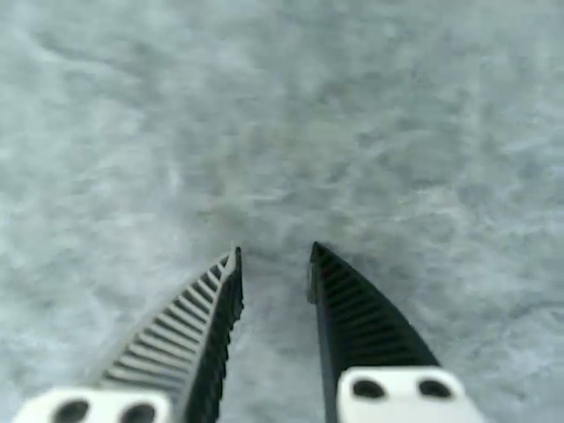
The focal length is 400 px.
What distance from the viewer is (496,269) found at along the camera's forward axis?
0.125 metres

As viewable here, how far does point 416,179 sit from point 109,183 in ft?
0.297

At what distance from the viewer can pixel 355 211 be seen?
0.120 meters

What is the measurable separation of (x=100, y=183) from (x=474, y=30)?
4.40 inches

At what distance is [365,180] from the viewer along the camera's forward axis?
0.117m

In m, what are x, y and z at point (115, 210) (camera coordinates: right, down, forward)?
(-0.050, -0.001, 0.121)

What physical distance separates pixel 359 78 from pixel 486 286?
0.077 meters

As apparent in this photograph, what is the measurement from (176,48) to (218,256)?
0.060 m

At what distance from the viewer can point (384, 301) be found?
0.102m

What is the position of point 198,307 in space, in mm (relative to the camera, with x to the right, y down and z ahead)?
(-21, 24, 102)

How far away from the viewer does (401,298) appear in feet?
0.423

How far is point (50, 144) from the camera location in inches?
4.52

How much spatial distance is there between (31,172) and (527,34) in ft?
0.468

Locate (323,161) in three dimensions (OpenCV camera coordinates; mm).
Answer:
(13, -15, 116)

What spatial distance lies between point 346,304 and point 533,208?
66mm

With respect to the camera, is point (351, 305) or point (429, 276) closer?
point (351, 305)

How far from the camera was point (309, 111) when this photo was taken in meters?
0.112

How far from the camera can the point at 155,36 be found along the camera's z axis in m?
0.106

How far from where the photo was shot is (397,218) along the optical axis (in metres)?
0.121
